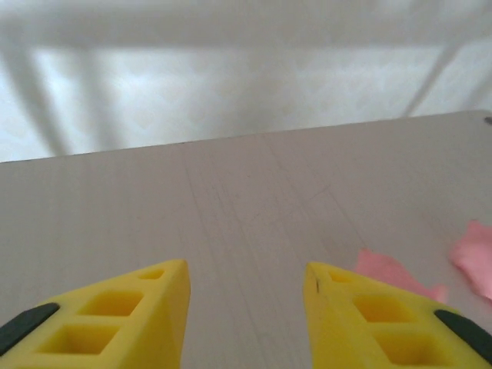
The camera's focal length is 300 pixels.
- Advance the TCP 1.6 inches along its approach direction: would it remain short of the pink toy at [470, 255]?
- Yes.
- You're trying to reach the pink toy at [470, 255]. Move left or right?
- Right.
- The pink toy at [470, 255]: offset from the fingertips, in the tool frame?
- Right 4.9 inches; down 1.7 inches; forward 2.3 inches.
